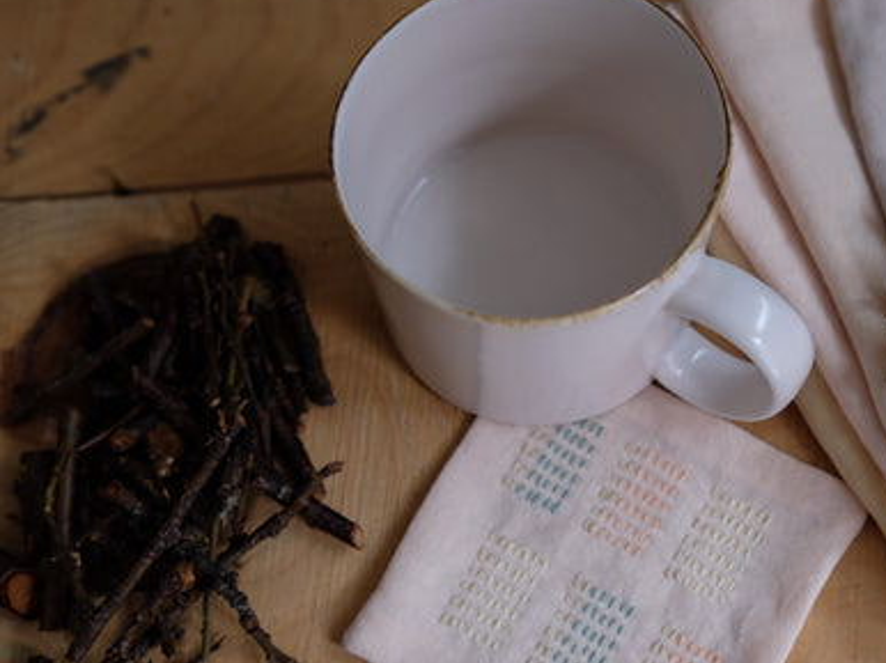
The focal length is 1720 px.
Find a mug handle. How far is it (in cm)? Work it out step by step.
Location: (747, 333)
Edge pixels: (698, 253), (772, 414)
Span in the image = √((772 − 698)² + (414 − 253)²) = 177 px
Physical span ≈ 3.9 cm
Distance = focal length × physical span / span in the image = 1720 × 3.9 / 177 = 37.9 cm
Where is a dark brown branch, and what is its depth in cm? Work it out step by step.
Location: (154, 544)
Edge pixels: (72, 659), (239, 423)
Span in the image = √((239 − 72)² + (659 − 423)²) = 289 px
Physical span ≈ 6.6 cm
Distance = focal length × physical span / span in the image = 1720 × 6.6 / 289 = 39.3 cm
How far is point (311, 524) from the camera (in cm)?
41.0
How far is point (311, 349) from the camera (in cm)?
42.0
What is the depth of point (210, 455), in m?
0.398
